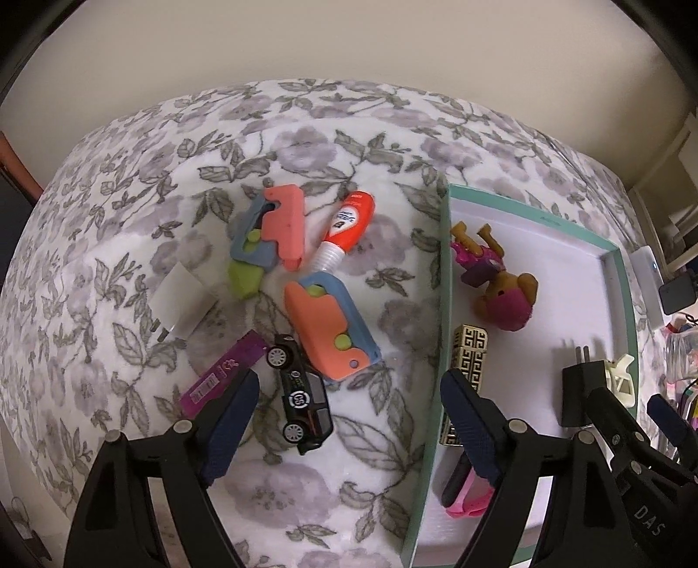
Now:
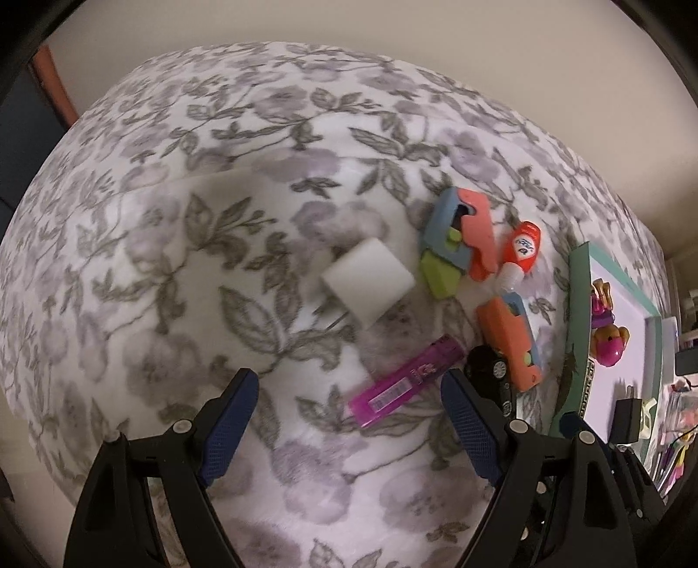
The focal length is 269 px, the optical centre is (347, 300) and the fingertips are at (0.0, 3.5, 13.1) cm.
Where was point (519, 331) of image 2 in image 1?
[323, 312]
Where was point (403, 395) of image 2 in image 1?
[213, 388]
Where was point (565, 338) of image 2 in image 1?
[436, 308]
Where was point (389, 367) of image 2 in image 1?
[208, 365]
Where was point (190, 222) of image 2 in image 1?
[97, 280]
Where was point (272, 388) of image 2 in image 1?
[141, 391]
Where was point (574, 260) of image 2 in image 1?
[442, 212]
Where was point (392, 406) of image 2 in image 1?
[206, 398]
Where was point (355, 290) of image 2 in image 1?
[160, 310]
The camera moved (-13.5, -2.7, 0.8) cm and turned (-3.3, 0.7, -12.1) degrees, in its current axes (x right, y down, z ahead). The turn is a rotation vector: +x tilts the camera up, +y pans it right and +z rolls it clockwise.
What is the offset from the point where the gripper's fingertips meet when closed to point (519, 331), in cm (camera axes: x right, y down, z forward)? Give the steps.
In image 1: (323, 312)
Lens distortion: too large to triangulate
Depth: about 15.7 cm
Right of the camera: about 11.8 cm
Down from the camera: about 2.2 cm
Offset = (right, down, depth) - fingertips = (11.8, 2.2, 15.7) - (0.0, 3.5, 13.1) = (11.8, -1.3, 2.6) cm
Between the fingers? no
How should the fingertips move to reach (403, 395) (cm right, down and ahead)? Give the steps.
In image 1: (213, 388)
Lens distortion: too large to triangulate
Depth: about 15.1 cm
Right of the camera: about 3.3 cm
Down from the camera: about 5.7 cm
Offset = (right, down, depth) - fingertips = (3.3, 5.7, 15.1) - (0.0, 3.5, 13.1) = (3.3, 2.2, 2.0) cm
Between the fingers? no
